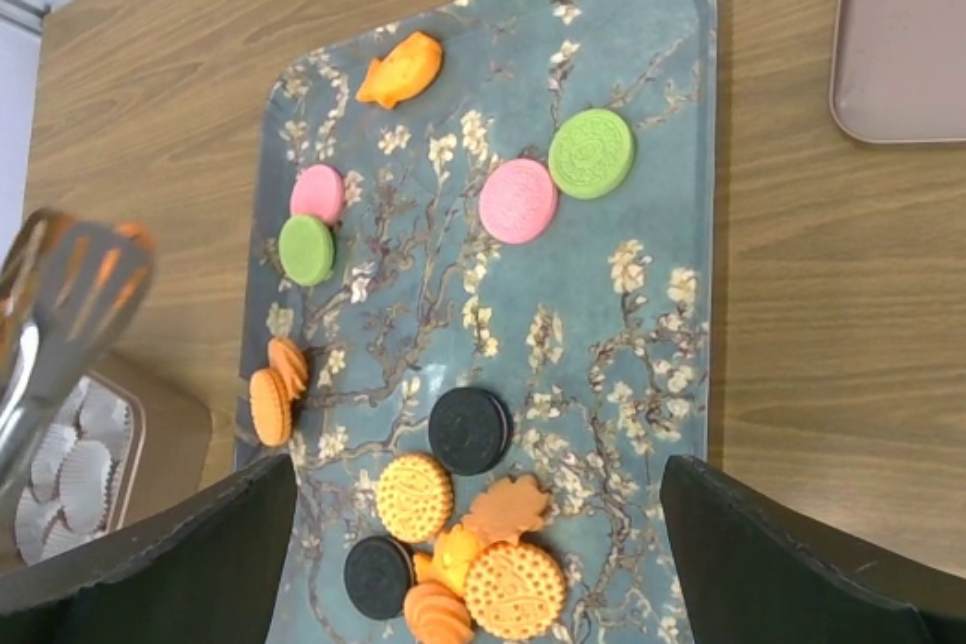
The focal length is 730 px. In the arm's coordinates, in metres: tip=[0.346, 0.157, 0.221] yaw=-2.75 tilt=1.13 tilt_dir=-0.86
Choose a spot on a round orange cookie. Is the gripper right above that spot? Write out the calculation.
Round orange cookie: pixel (514, 580)
Going straight down, the gripper lands at: (735, 464)
Error right in the image ≈ -0.100 m
Error up in the image ≈ -0.054 m
Image right, in the arm's axes = (cos(yaw), sin(yaw)) = (cos(-2.75), sin(-2.75)) = (-0.924, -0.382)
Image up, in the arm's axes = (-sin(yaw), cos(yaw)) = (0.382, -0.924)
Move = error right × image right + error up × image up = -0.100 × (-0.924, -0.382) + (-0.054) × (0.382, -0.924) = (0.072, 0.088) m
New position = tip + move = (0.346, 0.157) + (0.072, 0.088) = (0.418, 0.245) m
Distance to move = √(0.072² + 0.088²) = 0.114 m
Lined up (within 0.02 m)? 0.114 ≥ 0.02, so no
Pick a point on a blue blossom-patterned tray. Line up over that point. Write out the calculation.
Blue blossom-patterned tray: pixel (579, 325)
Going straight down, the gripper lands at: (735, 464)
Error right in the image ≈ -0.072 m
Error up in the image ≈ 0.069 m
Image right, in the arm's axes = (cos(yaw), sin(yaw)) = (cos(-2.75), sin(-2.75)) = (-0.924, -0.382)
Image up, in the arm's axes = (-sin(yaw), cos(yaw)) = (0.382, -0.924)
Move = error right × image right + error up × image up = -0.072 × (-0.924, -0.382) + 0.069 × (0.382, -0.924) = (0.093, -0.036) m
New position = tip + move = (0.346, 0.157) + (0.093, -0.036) = (0.439, 0.121) m
Distance to move = √(0.093² + (-0.036)²) = 0.100 m
Lined up to begin with (within 0.02 m)? 0.100 ≥ 0.02, so no
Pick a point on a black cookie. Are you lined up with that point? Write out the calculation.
Black cookie: pixel (468, 417)
Going straight down, the gripper lands at: (735, 464)
Error right in the image ≈ -0.130 m
Error up in the image ≈ 0.026 m
Image right, in the arm's axes = (cos(yaw), sin(yaw)) = (cos(-2.75), sin(-2.75)) = (-0.924, -0.382)
Image up, in the arm's axes = (-sin(yaw), cos(yaw)) = (0.382, -0.924)
Move = error right × image right + error up × image up = -0.130 × (-0.924, -0.382) + 0.026 × (0.382, -0.924) = (0.130, 0.026) m
New position = tip + move = (0.346, 0.157) + (0.130, 0.026) = (0.476, 0.183) m
Distance to move = √(0.130² + 0.026²) = 0.133 m
Lined up (within 0.02 m)? 0.133 ≥ 0.02, so no
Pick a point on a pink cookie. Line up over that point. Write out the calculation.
Pink cookie: pixel (518, 200)
Going straight down, the gripper lands at: (735, 464)
Error right in the image ≈ -0.101 m
Error up in the image ≈ 0.138 m
Image right, in the arm's axes = (cos(yaw), sin(yaw)) = (cos(-2.75), sin(-2.75)) = (-0.924, -0.382)
Image up, in the arm's axes = (-sin(yaw), cos(yaw)) = (0.382, -0.924)
Move = error right × image right + error up × image up = -0.101 × (-0.924, -0.382) + 0.138 × (0.382, -0.924) = (0.146, -0.089) m
New position = tip + move = (0.346, 0.157) + (0.146, -0.089) = (0.492, 0.068) m
Distance to move = √(0.146² + (-0.089)²) = 0.171 m
Lined up to begin with (within 0.02 m)? 0.171 ≥ 0.02, so no
